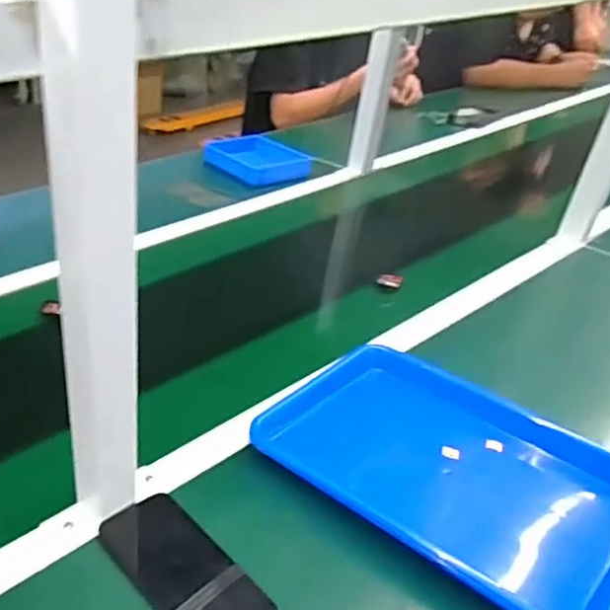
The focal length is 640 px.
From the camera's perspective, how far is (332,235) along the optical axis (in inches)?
55.42

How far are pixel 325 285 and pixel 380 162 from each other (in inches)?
10.79

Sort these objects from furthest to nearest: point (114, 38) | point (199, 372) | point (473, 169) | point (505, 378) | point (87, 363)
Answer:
point (473, 169)
point (505, 378)
point (199, 372)
point (87, 363)
point (114, 38)

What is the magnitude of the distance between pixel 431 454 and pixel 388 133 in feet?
4.684

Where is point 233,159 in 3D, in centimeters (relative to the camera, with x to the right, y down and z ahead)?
(-15.6, -28.4, 132.9)

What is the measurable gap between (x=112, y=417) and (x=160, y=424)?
377 mm

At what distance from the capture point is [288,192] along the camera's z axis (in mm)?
1272

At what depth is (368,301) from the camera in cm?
95.3

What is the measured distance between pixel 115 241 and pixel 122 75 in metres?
0.097

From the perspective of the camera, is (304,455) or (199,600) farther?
(304,455)

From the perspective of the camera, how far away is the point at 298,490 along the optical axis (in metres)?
0.605

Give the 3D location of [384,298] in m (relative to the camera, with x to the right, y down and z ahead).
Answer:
(0.102, -0.002, 0.961)

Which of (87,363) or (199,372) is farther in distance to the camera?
(199,372)

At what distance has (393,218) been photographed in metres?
2.039

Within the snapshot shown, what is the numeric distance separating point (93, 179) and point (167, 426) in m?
0.523

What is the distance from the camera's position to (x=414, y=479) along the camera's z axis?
63.2 centimetres

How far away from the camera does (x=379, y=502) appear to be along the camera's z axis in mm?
596

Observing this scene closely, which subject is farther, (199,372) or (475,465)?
(199,372)

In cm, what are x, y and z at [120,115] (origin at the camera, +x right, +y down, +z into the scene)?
(-10.9, -10.8, 37.3)

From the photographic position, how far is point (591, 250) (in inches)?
45.36

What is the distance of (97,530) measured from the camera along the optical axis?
504 mm

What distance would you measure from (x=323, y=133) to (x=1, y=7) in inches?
53.85

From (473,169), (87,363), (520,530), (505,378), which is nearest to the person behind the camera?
(87,363)
